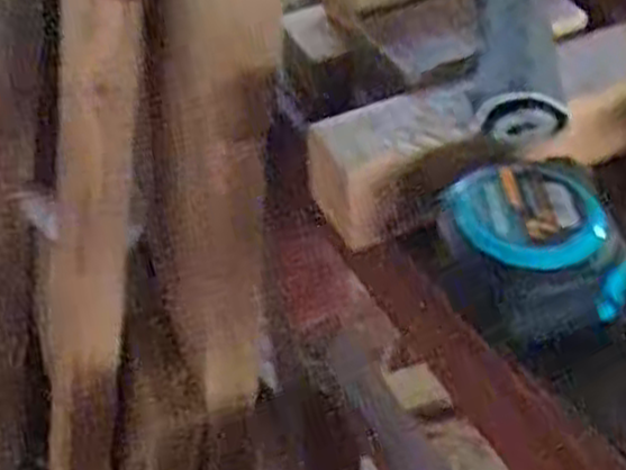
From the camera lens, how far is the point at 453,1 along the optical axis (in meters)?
0.461

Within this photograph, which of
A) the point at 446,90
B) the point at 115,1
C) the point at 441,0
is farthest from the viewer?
the point at 115,1

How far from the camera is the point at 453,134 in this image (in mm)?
397

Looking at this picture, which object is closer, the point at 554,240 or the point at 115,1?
the point at 554,240

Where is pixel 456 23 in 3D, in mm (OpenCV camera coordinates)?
(73, -108, 449)

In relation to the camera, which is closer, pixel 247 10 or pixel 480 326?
pixel 480 326

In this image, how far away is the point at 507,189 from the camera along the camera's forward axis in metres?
0.360

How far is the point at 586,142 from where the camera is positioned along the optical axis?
1.409 ft

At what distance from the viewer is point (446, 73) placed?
1.429ft

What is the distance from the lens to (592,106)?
41.8cm

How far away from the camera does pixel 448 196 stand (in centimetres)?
37.2

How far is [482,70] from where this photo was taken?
0.419m

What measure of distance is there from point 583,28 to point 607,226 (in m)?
0.153

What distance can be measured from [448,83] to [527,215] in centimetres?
10.3

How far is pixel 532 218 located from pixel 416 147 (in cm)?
6.8

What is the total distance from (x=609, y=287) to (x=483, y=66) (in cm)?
12.7

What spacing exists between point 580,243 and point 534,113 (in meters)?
0.072

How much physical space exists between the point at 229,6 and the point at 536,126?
18.0 cm

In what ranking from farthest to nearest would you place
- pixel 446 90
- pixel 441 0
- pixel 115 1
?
pixel 115 1
pixel 441 0
pixel 446 90

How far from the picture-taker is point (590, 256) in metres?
0.340

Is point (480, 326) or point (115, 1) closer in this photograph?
point (480, 326)

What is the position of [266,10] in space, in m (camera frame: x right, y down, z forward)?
(-0.025, -0.120, 0.474)

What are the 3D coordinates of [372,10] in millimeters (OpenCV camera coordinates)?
(32, -122, 478)
